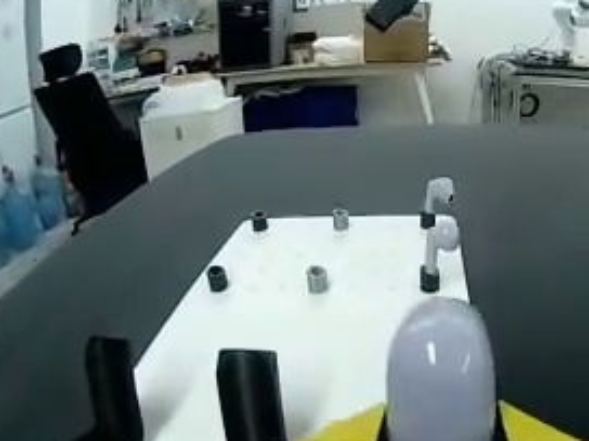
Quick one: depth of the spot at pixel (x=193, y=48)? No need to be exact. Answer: Approx. 3223 millimeters.
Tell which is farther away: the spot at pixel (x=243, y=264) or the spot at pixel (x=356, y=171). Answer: The spot at pixel (x=356, y=171).
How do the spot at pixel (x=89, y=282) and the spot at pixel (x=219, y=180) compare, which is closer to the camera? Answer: The spot at pixel (x=89, y=282).
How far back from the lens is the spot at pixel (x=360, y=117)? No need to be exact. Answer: Approx. 3103 millimeters.
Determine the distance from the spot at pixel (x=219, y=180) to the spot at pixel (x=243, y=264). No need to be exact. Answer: Approx. 231 millimeters.
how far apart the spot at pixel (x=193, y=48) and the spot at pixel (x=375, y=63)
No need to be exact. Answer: Approx. 1577 millimeters.
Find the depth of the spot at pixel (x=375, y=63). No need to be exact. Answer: Approx. 2316 millimeters.
